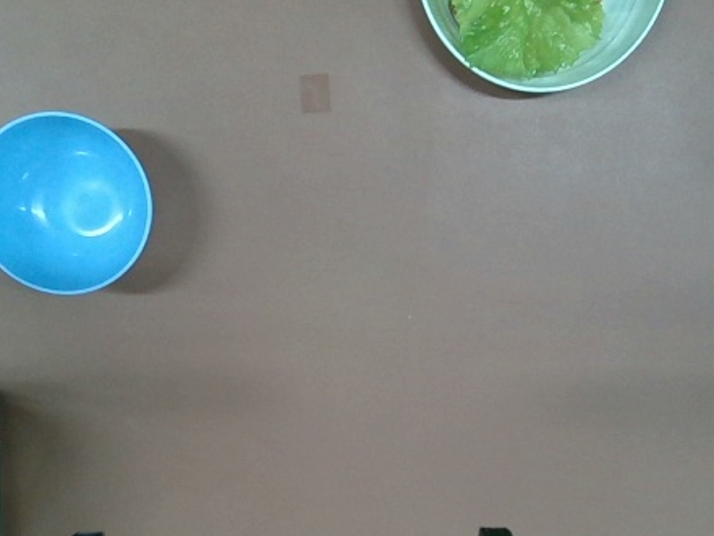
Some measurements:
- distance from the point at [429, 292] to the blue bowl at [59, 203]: 12.3 inches.
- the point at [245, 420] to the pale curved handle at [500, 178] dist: Pale curved handle not found.
